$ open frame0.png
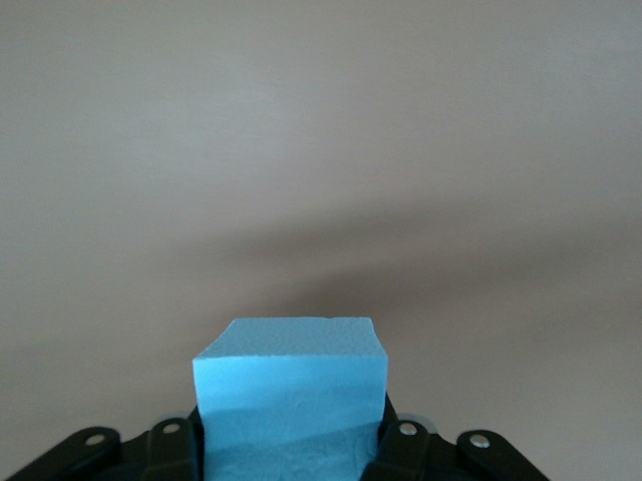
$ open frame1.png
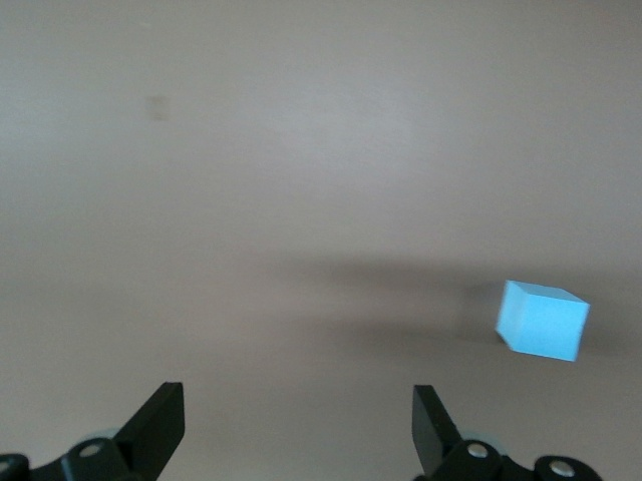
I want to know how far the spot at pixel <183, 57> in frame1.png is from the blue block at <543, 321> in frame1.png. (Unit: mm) About 468 mm
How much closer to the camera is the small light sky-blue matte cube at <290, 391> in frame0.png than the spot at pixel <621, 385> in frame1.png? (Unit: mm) 310 mm
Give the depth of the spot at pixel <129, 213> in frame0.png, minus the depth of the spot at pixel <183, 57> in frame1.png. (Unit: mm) -111 mm
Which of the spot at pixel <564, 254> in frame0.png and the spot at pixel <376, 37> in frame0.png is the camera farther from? The spot at pixel <564, 254> in frame0.png
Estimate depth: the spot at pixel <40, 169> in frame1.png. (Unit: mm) About 478 mm
